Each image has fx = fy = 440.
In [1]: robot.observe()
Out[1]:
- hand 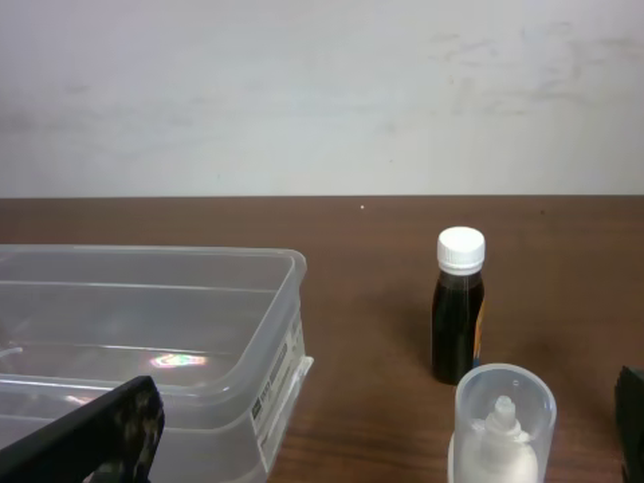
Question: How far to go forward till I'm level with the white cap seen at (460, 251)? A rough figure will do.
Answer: about 0.17 meters

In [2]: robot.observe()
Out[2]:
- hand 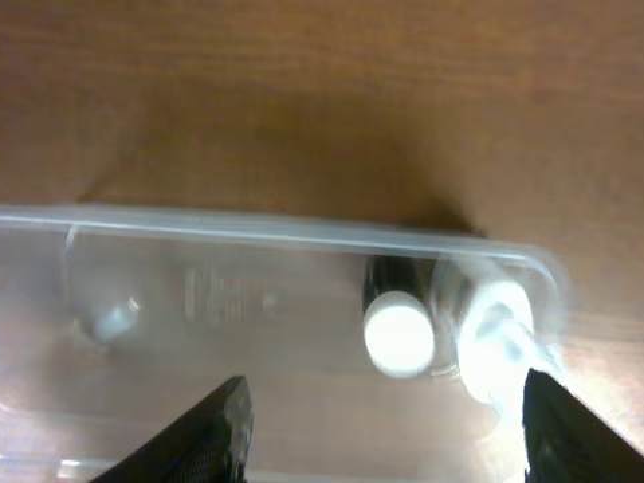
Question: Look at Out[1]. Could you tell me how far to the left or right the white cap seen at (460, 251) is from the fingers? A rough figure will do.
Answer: 0.06 meters to the right

